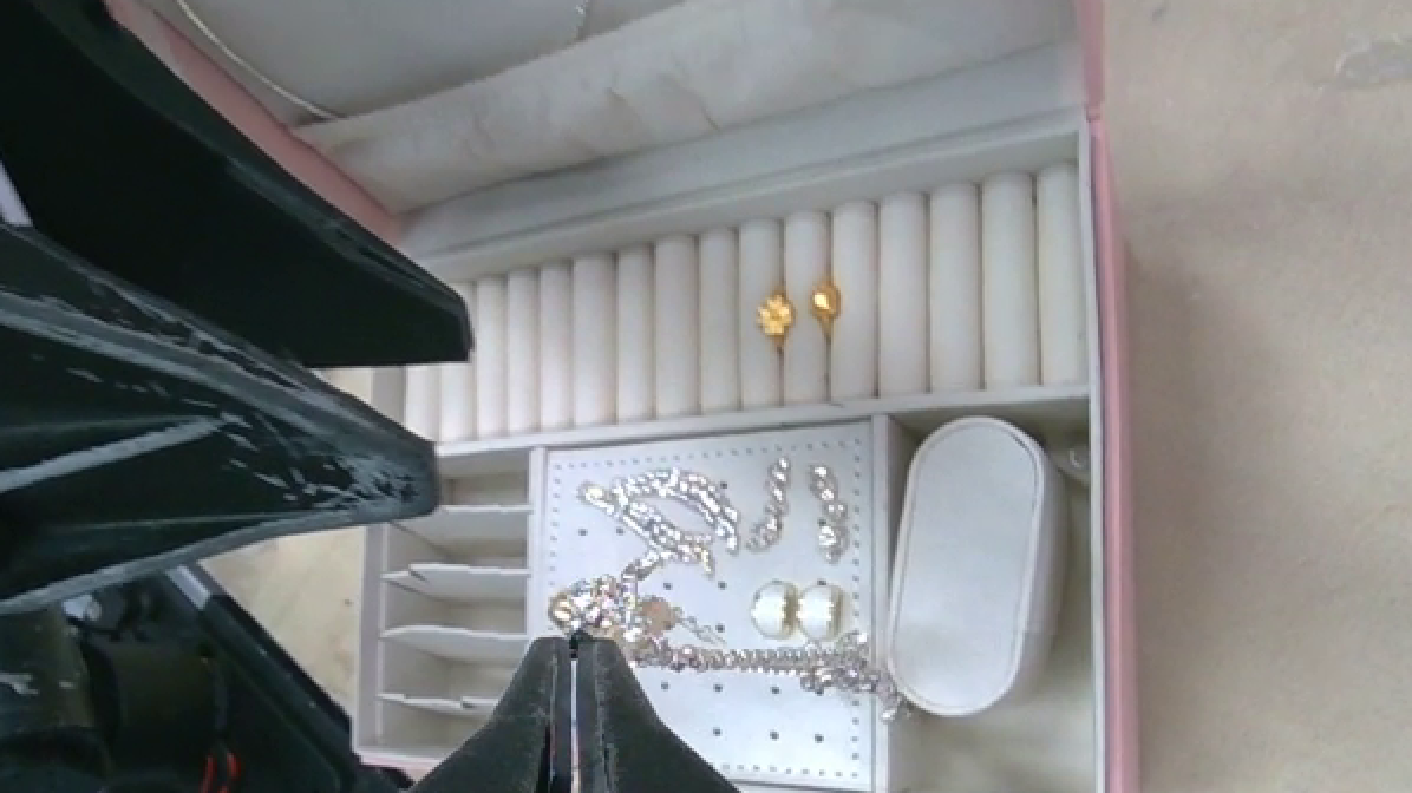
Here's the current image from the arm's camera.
Please state how far the gold stud @ 770,317 has to travel left/right, up/down and forward/back, in directions relative to the camera, to get to the oval white cushion @ 981,553. (in centimeters)
Answer: right by 4.1 cm, down by 6.7 cm, back by 4.9 cm
Is the oval white cushion @ 981,553 too wide to fit in the gripper, which opens to 7 cm?
Answer: no
